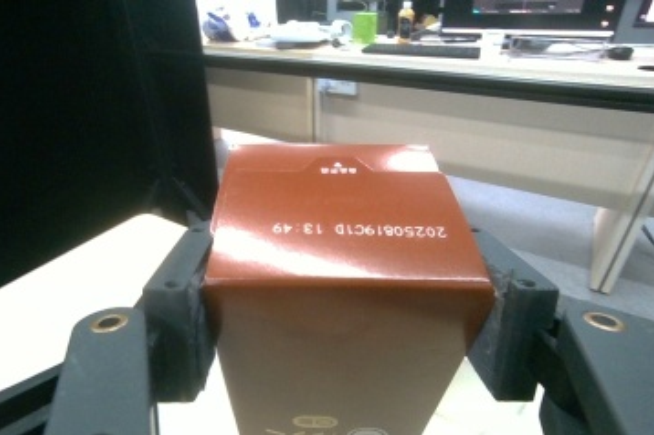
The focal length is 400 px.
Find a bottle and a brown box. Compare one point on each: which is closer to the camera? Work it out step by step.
Bottle: at (402, 39), depth ≈ 165.5 cm
Brown box: at (348, 287), depth ≈ 7.3 cm
Depths: 7.3 < 165.5
Answer: brown box
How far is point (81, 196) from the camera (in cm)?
137.5
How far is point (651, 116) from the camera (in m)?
1.148
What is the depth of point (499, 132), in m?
1.373
